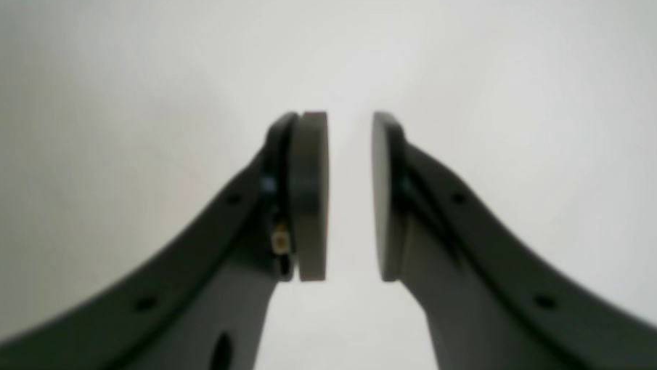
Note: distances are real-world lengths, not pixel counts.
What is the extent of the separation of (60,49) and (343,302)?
224 mm

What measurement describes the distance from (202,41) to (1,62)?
11.6 centimetres

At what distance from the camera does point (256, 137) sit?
237mm

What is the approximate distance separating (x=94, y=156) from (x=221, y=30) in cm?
10.5

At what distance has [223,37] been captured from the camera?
9.66 inches

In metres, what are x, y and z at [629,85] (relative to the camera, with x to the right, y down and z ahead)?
(0.199, -0.065, 0.248)

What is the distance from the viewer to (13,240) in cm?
22.3

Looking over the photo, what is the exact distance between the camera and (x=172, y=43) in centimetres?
24.4

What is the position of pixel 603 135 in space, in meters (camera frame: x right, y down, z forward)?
(0.175, -0.031, 0.243)

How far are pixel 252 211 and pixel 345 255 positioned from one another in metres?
0.152

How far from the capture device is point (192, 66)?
0.242 metres

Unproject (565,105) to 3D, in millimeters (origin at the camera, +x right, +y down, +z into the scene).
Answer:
(152, -51, 246)

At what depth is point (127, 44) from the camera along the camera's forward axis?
24.2cm

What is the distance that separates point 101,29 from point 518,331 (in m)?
0.275

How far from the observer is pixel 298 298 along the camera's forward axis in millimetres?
224

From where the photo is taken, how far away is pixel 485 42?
25.1 centimetres

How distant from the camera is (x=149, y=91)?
239 millimetres

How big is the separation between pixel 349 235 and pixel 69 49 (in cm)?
20.1
